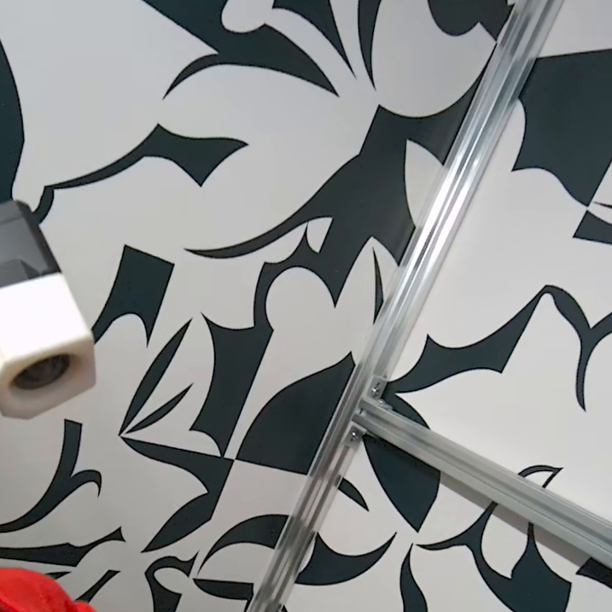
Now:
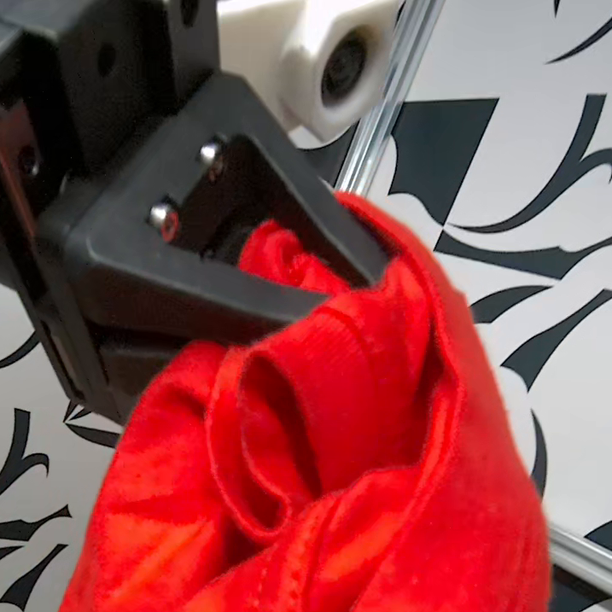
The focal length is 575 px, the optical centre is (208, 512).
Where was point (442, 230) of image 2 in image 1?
[586, 211]
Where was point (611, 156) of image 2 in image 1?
out of view
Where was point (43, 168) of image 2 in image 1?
moved
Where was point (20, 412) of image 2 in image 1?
[70, 423]
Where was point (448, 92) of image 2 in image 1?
[597, 41]
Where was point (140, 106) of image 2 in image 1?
moved
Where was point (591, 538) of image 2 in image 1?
out of view
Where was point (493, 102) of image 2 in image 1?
out of view
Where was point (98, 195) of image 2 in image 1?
moved
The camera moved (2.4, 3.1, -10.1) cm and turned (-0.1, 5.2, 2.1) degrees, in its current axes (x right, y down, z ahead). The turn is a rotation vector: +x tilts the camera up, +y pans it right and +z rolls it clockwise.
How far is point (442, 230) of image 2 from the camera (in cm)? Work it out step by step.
Match in image 1: (586, 211)
Lens distortion: small, but non-square pixels can throw off triangulation
Depth ≈ 69.6 cm
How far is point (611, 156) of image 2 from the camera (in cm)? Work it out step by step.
Match in image 1: out of view, so can't triangulate
Depth ≈ 56.3 cm
